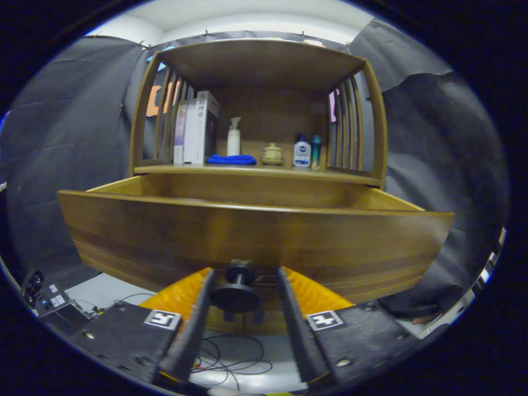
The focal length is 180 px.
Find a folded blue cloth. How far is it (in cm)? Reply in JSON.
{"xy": [231, 160], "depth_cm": 52.3}
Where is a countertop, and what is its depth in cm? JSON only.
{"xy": [256, 171], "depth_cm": 32.2}
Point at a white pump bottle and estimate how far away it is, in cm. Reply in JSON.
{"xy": [233, 138], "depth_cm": 59.7}
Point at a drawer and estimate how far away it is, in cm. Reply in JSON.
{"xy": [256, 237], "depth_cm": 13.5}
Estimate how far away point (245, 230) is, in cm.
13.3
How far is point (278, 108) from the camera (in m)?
0.60
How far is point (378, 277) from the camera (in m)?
0.15
